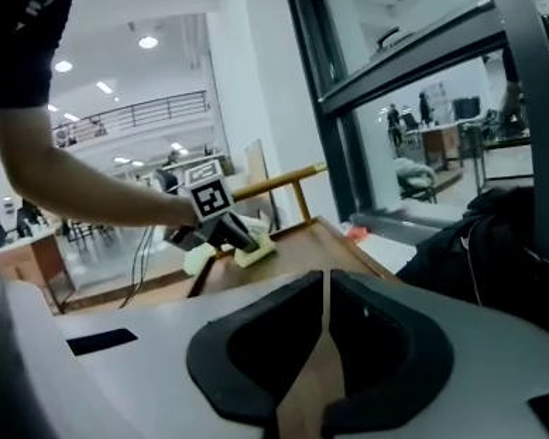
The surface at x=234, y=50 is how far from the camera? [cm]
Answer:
119 cm
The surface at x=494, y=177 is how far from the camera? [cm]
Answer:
84 cm
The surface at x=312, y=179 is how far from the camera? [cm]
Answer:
105 cm
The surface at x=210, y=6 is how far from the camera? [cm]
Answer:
154 cm
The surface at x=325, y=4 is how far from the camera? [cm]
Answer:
77 cm
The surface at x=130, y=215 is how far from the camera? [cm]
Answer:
32 cm
